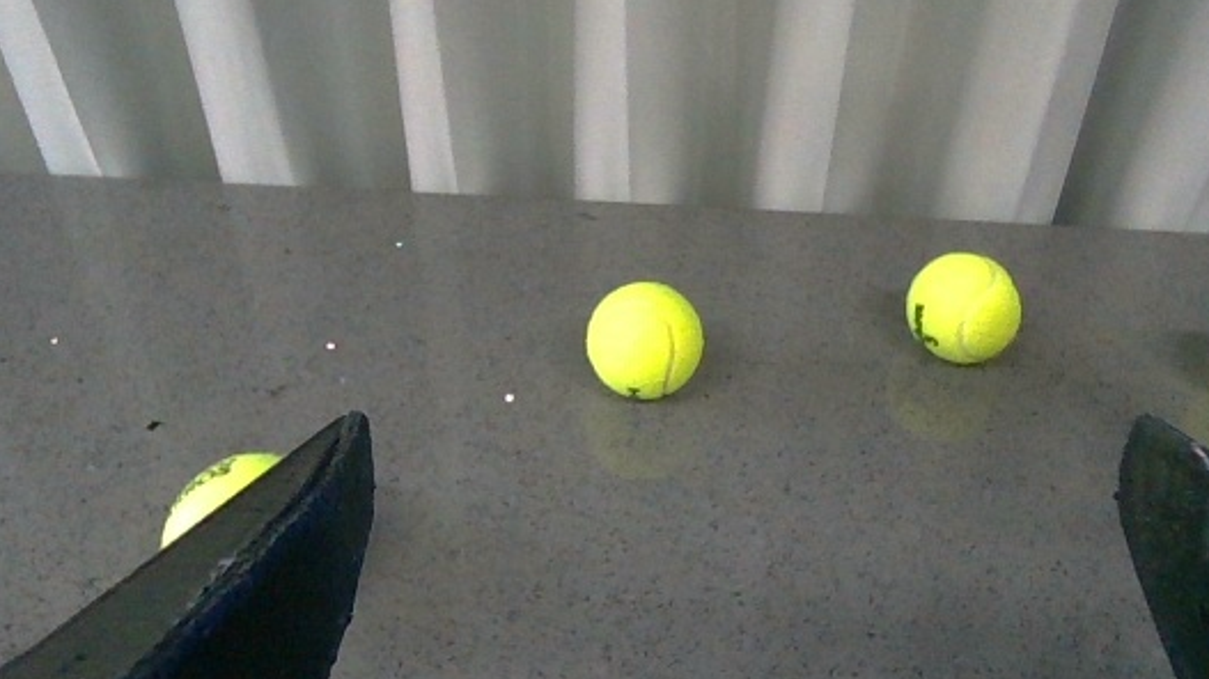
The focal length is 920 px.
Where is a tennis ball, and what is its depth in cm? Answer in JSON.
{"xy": [643, 340], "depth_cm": 50.7}
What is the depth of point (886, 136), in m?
0.728
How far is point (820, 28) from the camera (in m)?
0.666
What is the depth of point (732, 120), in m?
0.729
